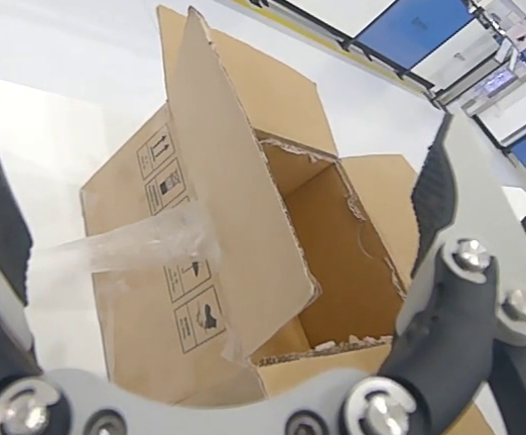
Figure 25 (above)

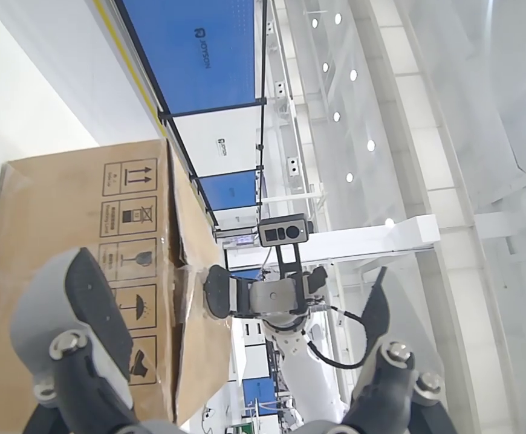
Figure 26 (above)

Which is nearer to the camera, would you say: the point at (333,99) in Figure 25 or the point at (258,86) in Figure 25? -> the point at (258,86) in Figure 25
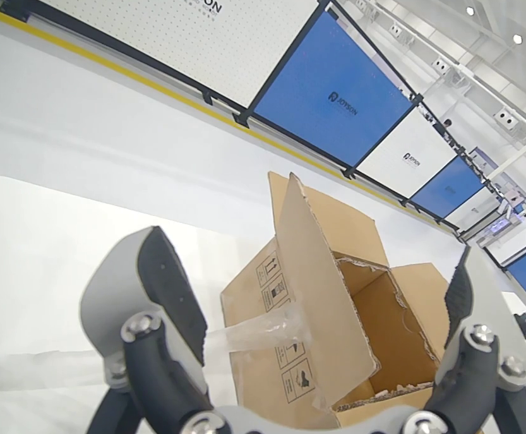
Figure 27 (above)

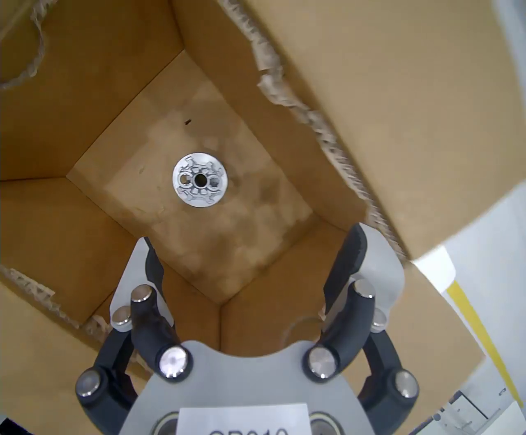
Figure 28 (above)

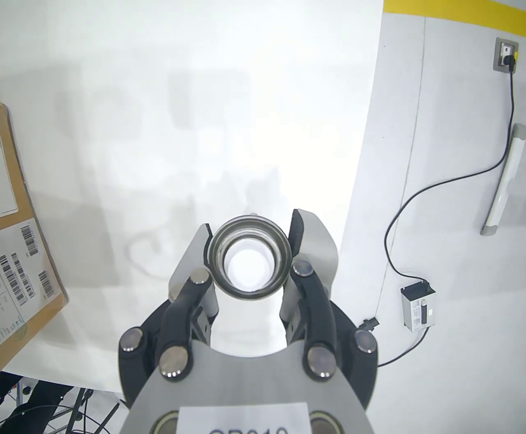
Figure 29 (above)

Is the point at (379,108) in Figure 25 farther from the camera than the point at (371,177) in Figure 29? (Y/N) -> Y
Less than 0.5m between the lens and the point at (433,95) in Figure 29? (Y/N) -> N
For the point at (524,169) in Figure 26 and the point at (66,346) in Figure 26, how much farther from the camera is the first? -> ~3.89m
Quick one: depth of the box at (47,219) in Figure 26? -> ~0.23m
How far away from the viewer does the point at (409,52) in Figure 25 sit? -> ~4.42m
